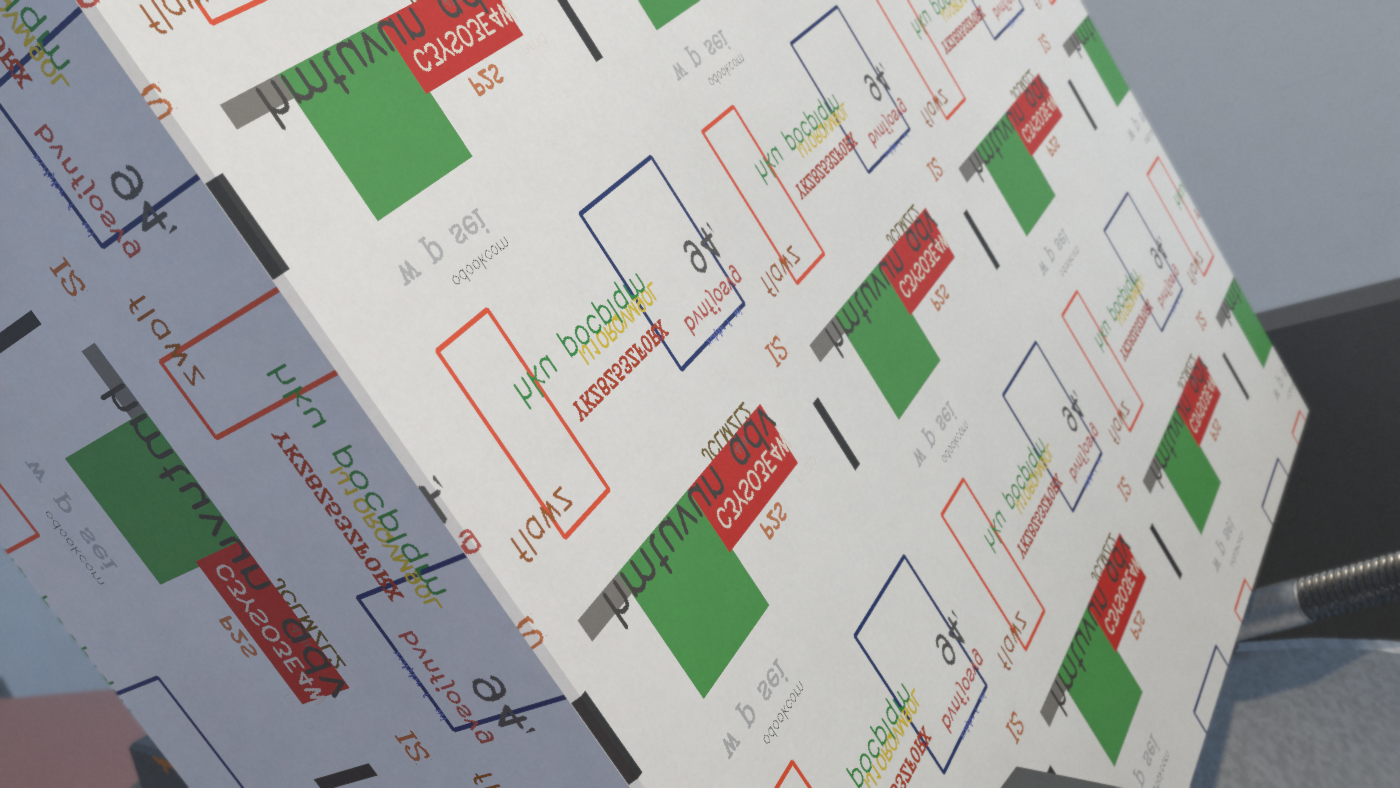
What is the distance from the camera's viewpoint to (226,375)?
0.495 ft

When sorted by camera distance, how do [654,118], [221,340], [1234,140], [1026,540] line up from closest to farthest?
[221,340]
[654,118]
[1026,540]
[1234,140]

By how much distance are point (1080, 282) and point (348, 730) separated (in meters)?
0.141

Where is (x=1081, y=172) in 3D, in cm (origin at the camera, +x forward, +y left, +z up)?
(27.3, -6.3, 3.7)

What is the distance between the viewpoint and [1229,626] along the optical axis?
10.21 inches

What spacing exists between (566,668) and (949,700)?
0.203 ft

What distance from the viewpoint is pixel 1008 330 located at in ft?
0.776

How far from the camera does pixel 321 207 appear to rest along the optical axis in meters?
0.148

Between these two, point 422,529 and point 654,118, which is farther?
point 654,118

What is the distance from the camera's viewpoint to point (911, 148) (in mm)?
232

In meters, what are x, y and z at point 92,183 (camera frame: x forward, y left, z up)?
(0.146, 0.054, 0.019)

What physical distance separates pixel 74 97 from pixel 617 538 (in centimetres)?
6.4

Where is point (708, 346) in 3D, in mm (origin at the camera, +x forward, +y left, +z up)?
(183, -1, 5)

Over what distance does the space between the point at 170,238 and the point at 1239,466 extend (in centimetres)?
19.7

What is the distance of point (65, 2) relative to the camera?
0.137 metres

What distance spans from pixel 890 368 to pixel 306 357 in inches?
3.45

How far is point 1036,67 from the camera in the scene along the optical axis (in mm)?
273

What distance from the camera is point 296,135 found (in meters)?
0.148

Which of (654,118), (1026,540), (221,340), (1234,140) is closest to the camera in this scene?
(221,340)

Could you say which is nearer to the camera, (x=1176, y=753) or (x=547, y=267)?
(x=547, y=267)

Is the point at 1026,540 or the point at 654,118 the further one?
the point at 1026,540

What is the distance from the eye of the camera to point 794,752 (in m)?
0.172

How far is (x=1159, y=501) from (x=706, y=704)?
0.380ft
